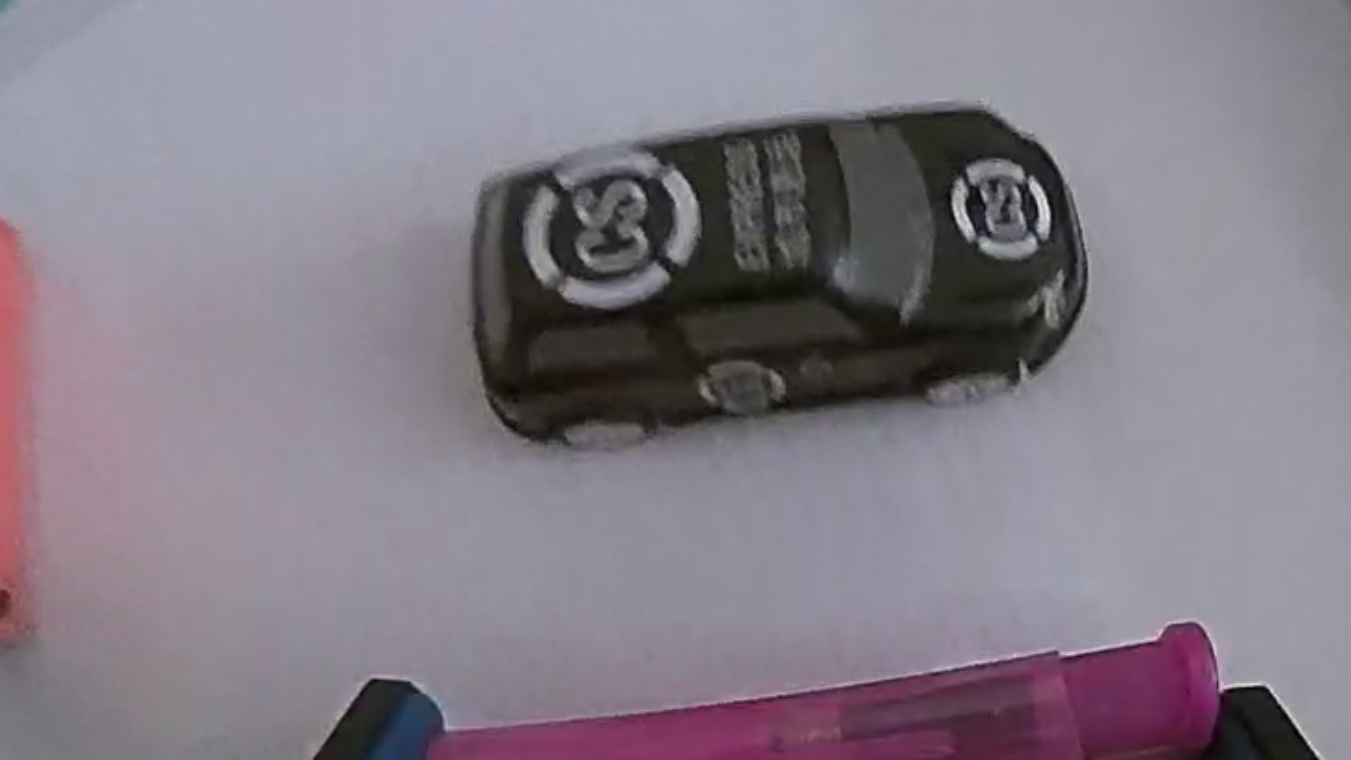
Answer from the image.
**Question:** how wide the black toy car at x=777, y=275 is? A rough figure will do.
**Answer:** 3 cm

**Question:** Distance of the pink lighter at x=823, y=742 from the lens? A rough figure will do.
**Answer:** 11 cm

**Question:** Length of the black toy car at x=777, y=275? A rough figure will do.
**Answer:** 7 cm

